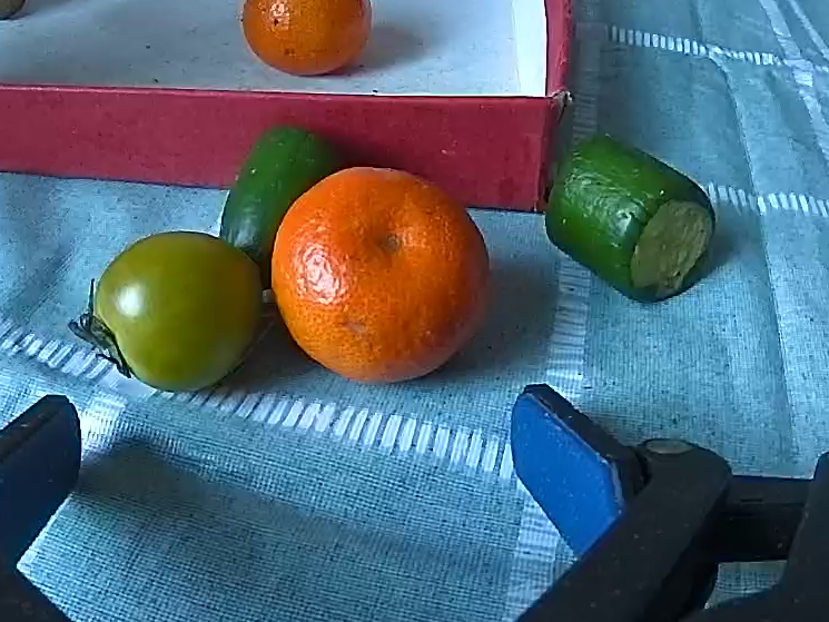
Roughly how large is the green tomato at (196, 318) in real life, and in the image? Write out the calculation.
Real size ≈ 3.2 cm
Endpoints: (107, 268), (248, 348)
Size in the image = √((248 - 107)² + (348 - 268)²) = 162 px
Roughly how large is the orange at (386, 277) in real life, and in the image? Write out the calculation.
Real size ≈ 4.2 cm
Endpoints: (273, 261), (485, 291)
Size in the image = √((485 - 273)² + (291 - 261)²) = 214 px
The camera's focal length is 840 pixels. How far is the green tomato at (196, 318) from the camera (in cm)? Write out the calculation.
Depth = focal length × real size / size in the image = 840 × 3.2 / 162 = 16.6 cm
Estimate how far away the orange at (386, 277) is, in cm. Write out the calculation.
Depth = focal length × real size / size in the image = 840 × 4.2 / 214 = 16.5 cm
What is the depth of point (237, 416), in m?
0.163
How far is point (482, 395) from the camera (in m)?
0.166
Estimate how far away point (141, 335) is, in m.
0.157
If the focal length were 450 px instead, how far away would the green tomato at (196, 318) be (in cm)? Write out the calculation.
Depth = focal length × real size / size in the image = 450 × 3.2 / 162 = 8.9 cm
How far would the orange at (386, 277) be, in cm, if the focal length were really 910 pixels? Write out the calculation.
Depth = focal length × real size / size in the image = 910 × 4.2 / 214 = 17.9 cm
